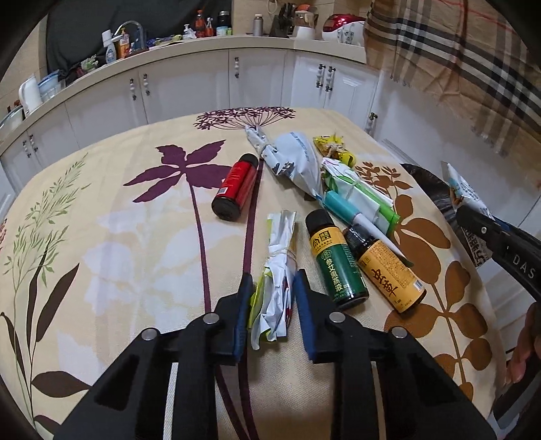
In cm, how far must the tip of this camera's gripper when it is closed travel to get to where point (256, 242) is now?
3.2

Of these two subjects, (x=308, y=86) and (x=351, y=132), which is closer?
(x=351, y=132)

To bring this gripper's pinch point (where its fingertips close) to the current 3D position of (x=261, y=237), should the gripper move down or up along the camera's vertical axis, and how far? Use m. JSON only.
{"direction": "up", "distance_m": 0.027}

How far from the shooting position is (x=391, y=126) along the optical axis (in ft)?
1.708

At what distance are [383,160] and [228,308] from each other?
0.833 ft

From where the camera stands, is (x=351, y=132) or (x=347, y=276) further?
(x=351, y=132)

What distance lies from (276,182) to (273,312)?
12.4 centimetres

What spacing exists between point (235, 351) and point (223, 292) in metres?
0.061

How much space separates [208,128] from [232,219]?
0.617 feet

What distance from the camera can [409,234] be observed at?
159 mm

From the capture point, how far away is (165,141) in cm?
24.6

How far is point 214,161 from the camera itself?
8.35 inches

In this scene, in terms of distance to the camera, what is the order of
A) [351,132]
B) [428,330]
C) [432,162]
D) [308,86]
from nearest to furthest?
[428,330] → [351,132] → [432,162] → [308,86]

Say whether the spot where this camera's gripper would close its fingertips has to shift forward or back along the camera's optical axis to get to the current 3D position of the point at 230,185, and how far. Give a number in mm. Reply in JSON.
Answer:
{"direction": "forward", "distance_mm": 21}

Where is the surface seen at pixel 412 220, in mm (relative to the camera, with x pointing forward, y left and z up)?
(171, -136, 7)

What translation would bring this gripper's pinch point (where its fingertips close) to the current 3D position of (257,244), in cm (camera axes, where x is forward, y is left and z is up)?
(1.7, 1.1, 2.3)

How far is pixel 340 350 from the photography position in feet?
0.206

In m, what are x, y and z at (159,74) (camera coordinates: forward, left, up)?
(0.649, 0.524, 0.697)

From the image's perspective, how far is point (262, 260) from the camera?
13.9 centimetres

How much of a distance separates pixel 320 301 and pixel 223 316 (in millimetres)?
44

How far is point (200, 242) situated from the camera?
5.73 inches

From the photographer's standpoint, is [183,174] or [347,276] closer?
[347,276]

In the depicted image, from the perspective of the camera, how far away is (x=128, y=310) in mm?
106

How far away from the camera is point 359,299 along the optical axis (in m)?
0.106

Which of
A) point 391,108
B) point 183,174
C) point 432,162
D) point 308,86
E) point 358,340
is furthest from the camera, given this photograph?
point 308,86

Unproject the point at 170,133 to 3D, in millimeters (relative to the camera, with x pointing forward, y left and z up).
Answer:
(264, 157, 143)
